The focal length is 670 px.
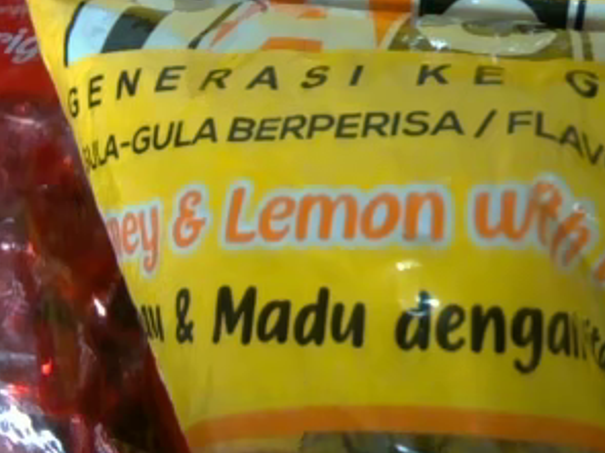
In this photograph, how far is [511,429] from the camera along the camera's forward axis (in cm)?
6.2

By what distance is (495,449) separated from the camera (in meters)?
0.06

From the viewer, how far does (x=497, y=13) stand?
0.10 m

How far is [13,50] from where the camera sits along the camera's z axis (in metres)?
0.14

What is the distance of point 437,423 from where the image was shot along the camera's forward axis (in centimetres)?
6.3

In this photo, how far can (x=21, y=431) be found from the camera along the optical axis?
0.423 feet

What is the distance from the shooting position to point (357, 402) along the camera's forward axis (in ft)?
0.21

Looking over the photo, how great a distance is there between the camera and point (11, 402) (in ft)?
0.42
